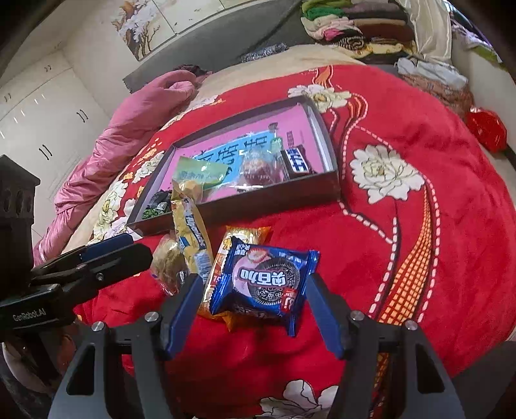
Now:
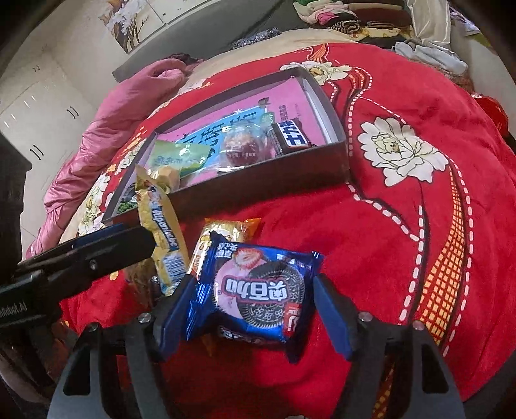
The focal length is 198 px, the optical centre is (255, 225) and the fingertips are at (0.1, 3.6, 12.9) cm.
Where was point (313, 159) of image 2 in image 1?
[313, 184]
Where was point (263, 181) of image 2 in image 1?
[273, 199]
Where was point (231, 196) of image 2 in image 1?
[247, 209]
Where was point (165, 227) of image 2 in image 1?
[196, 231]
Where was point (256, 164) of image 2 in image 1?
[268, 186]
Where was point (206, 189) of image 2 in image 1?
[228, 203]
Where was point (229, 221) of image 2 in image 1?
[247, 228]
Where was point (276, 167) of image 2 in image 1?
[284, 189]
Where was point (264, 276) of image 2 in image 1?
[269, 268]
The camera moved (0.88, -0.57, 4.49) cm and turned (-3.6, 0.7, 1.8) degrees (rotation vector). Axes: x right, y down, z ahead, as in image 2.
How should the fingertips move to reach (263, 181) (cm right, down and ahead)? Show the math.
Match in image 1: (273, 199)
Lens distortion: small
Without the rotation = (273, 199) rotated by (3.6, -0.7, -1.8) degrees = (270, 186)
Disparity in x = 270 - 263 = 7 px, too small to triangulate
Depth ≈ 14.6 cm
Right of the camera = (x - centre x) * depth / focal length = (263 - 255) * 14.6 / 198 = 0.6 cm
Down from the camera = (y - centre y) * depth / focal length = (181 - 225) * 14.6 / 198 = -3.2 cm
From the fingertips = (right, down, depth) - fingertips = (0.6, -3.2, 14.6) - (0.1, 3.6, 12.9) = (0.5, -6.8, 1.7) cm
Between the fingers? no
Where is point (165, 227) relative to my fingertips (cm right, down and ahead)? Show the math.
Match in image 1: (196, 231)
Lens distortion: too large to triangulate
Depth ≈ 13.7 cm
Right of the camera ≈ -6.7 cm
Down from the camera ≈ 0.1 cm
From the fingertips = (right, down, depth) - fingertips = (-6.7, 0.1, 13.7) - (0.1, 3.6, 12.9) = (-6.8, -3.5, 0.8) cm
Between the fingers? no
